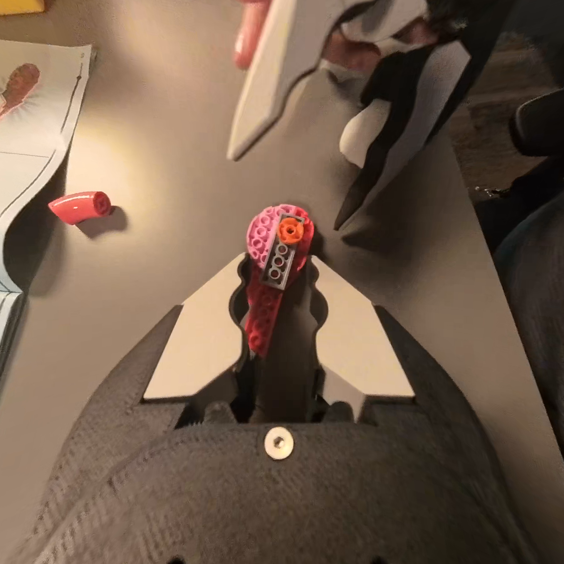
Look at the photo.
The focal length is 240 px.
[request] How distant is the open instruction booklet near 45,107 from the small brick assembly near 259,235, in inches? No need to be exact. Digits only.
[reply] 7
[request] What's the 3D distance the spot at 442,464 to the spot at 137,49, in inches? No need to be exact. Digits only.
[reply] 12
[request] At what distance from the camera does the open instruction booklet near 45,107 appear, in inches? No need to be exact. Digits only.
[reply] 7
[request] Depth estimate for the small brick assembly near 259,235, please. Answer in inches. No need to be exact. Digits only.
[reply] 6
[request] the camera and the spot at 483,183 less than 70 inches apart?
[reply] yep
[request] Tell me if the spot at 29,298 is beyond 9 inches from the camera.
[reply] nope
[request] what's the real distance the spot at 510,181 to the spot at 29,298
Answer in inches. No need to be exact. Digits only.
[reply] 55
[request] I'd like the distance from the camera to the spot at 137,49. Answer in inches. No need to be exact. Digits only.
[reply] 7
